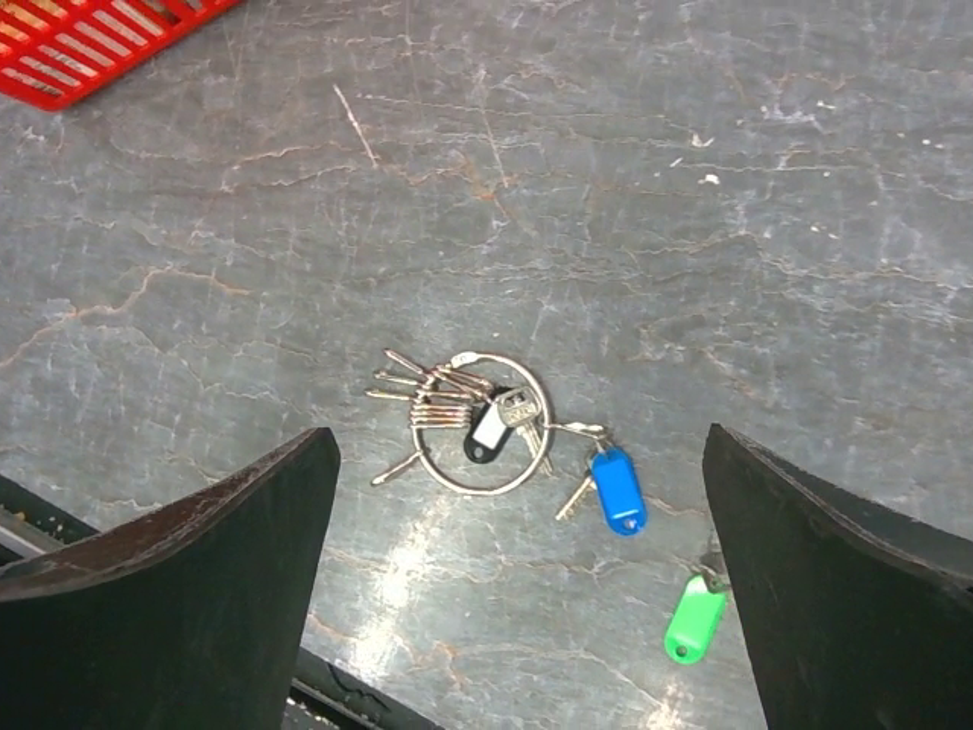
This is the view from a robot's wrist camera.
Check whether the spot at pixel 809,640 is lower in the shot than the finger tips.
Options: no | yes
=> yes
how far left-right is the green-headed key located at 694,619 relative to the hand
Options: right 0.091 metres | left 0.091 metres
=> right 0.091 metres
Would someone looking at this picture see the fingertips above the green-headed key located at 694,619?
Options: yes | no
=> yes
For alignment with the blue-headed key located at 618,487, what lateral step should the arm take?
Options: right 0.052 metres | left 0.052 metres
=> right 0.052 metres
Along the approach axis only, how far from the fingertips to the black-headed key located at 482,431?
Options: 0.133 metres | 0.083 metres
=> 0.133 metres
